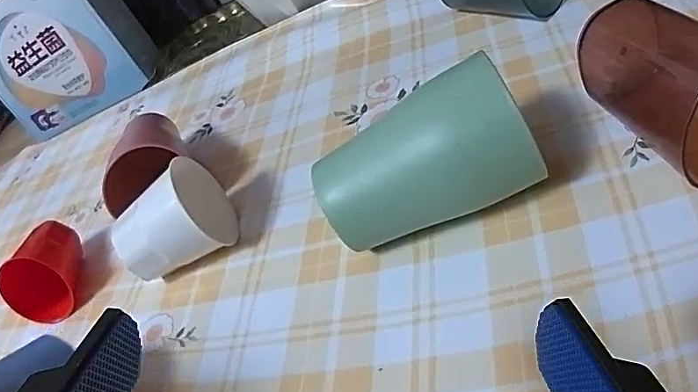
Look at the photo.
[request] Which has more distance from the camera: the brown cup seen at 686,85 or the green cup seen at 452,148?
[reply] The green cup
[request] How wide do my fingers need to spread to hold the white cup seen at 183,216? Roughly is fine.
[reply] 6 cm
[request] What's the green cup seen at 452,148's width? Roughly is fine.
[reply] 6 cm
